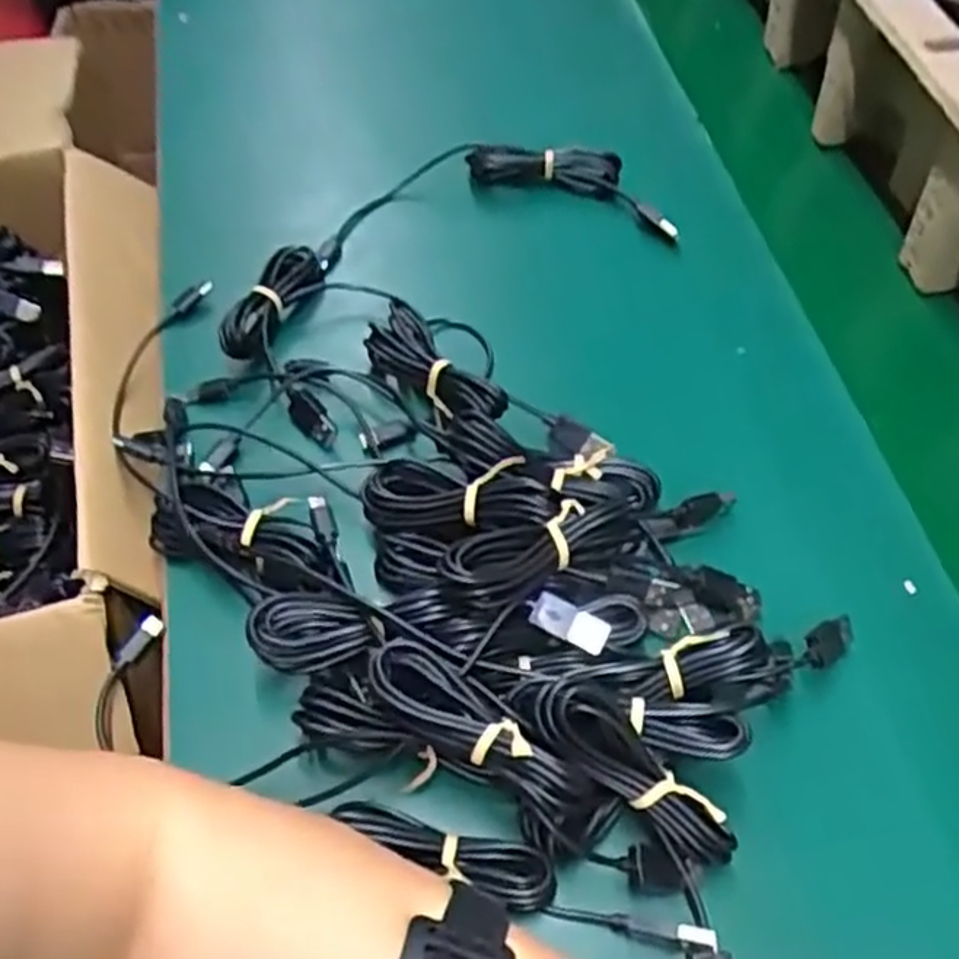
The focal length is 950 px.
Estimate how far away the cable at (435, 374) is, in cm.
48.1
